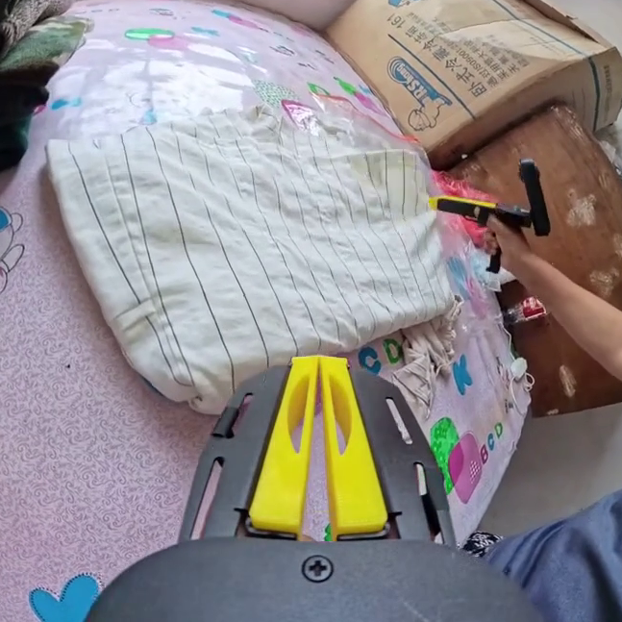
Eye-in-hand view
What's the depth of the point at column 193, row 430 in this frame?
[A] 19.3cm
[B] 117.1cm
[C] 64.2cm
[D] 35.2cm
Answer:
A
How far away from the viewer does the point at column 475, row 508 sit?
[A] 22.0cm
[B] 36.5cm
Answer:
B
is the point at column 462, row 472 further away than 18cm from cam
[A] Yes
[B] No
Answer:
A
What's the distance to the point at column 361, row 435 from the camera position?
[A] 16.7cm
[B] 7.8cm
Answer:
B
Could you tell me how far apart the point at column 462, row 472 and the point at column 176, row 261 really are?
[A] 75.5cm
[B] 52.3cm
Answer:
B
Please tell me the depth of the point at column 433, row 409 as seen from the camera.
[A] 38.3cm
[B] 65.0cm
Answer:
A
